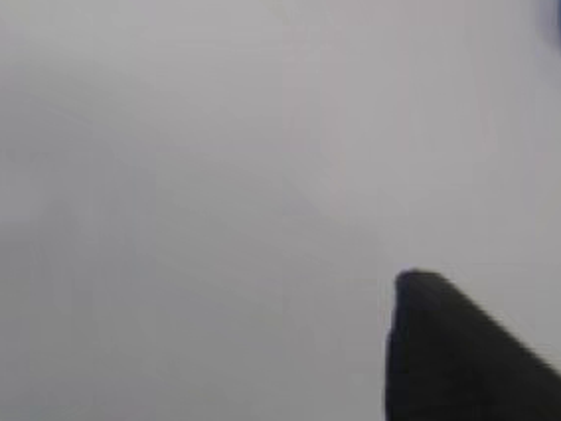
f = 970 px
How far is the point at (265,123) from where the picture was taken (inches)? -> 10.4 inches
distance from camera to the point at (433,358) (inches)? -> 4.3 inches
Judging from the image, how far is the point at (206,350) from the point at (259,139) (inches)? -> 2.4 inches
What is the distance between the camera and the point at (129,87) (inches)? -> 9.7 inches
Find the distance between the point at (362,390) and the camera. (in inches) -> 11.8 inches
